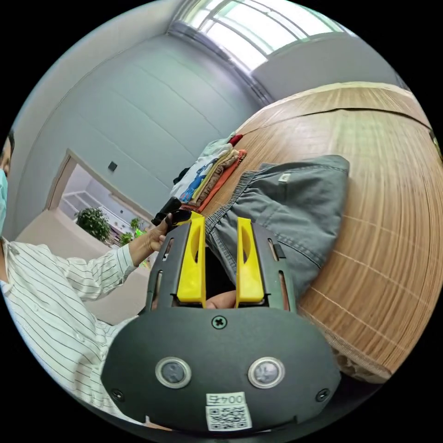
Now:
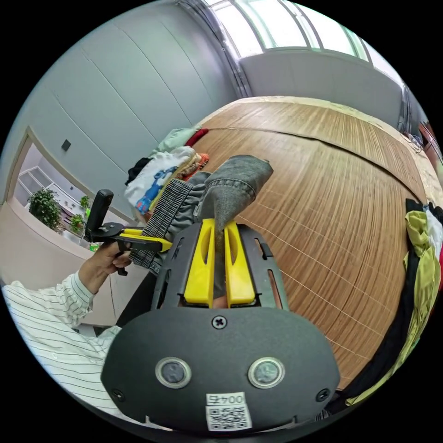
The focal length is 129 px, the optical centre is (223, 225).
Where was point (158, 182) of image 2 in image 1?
[200, 174]
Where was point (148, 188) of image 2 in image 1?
[191, 182]
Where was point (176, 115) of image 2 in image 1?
[209, 133]
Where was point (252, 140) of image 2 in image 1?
[282, 129]
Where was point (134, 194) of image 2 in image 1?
[179, 190]
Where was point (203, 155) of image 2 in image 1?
[241, 150]
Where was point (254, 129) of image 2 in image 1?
[282, 120]
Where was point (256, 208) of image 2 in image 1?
hidden
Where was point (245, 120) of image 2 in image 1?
[272, 118]
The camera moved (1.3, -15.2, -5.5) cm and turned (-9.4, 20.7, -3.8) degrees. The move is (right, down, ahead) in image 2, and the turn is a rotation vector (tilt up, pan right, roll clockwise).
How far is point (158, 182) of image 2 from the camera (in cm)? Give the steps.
In image 1: (200, 174)
Lens distortion: too large to triangulate
Depth ≈ 52.3 cm
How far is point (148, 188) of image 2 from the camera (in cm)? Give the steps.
In image 1: (191, 182)
Lens distortion: too large to triangulate
Depth ≈ 53.1 cm
